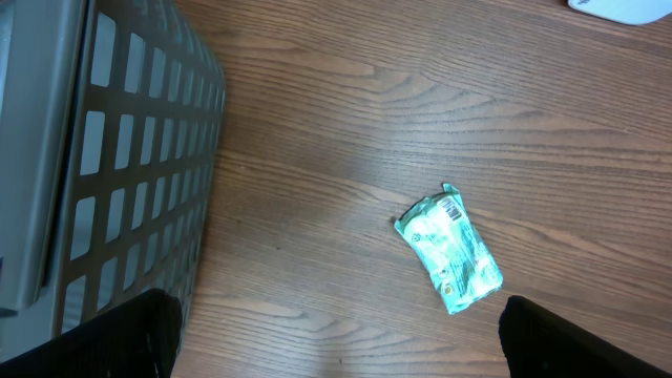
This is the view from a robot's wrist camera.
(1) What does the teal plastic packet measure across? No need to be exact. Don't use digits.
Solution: sixty-four millimetres
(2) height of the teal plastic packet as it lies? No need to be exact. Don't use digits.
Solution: thirty-nine millimetres
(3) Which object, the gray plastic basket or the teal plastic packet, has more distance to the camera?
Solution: the teal plastic packet
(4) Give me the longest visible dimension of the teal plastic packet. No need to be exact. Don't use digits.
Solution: one hundred seventeen millimetres
